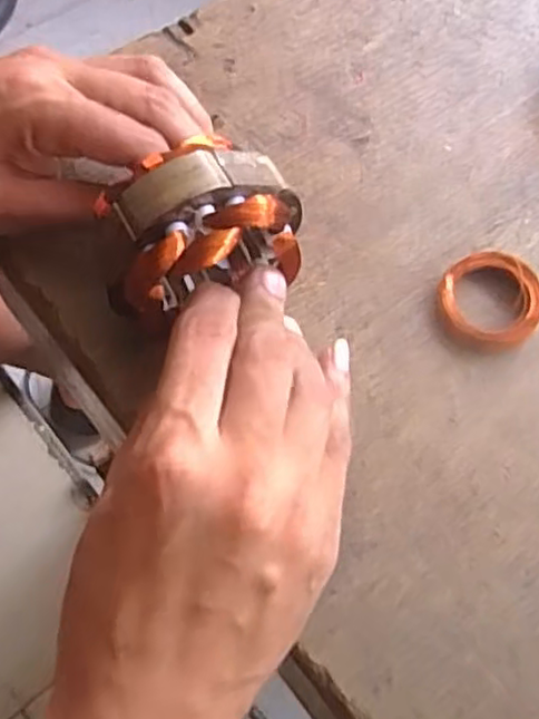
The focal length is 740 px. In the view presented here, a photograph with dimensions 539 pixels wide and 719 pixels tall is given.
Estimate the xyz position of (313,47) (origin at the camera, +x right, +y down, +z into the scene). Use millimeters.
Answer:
(23, -165, 376)

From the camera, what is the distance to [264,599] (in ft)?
0.742

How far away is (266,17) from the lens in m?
0.386

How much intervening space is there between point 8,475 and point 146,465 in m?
0.625

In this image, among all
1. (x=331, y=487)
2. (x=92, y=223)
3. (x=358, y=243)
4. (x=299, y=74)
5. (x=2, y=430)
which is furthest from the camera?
(x=2, y=430)

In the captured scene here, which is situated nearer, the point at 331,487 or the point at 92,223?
the point at 331,487

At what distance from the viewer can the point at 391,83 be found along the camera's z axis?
0.370 meters

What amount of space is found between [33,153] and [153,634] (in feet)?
0.570

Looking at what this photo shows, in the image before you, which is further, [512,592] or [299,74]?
[299,74]

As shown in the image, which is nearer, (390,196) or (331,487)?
(331,487)

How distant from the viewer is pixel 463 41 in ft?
1.262

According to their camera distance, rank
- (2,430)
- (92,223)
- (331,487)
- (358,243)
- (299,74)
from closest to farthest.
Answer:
1. (331,487)
2. (92,223)
3. (358,243)
4. (299,74)
5. (2,430)

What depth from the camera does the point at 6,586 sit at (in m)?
0.739

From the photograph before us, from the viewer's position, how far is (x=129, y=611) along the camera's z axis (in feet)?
0.721

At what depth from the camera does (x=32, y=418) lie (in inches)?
32.33

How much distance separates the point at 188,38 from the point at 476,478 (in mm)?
262

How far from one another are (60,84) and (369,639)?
22.5 centimetres

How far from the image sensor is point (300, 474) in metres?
0.233

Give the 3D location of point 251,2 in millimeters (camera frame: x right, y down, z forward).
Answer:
(-10, -194, 387)

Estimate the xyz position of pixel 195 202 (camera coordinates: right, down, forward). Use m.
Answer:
(-0.023, -0.051, 0.234)

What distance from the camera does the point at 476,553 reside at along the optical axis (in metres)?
0.278

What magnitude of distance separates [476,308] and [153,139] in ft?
0.504

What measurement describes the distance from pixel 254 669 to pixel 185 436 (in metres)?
0.077
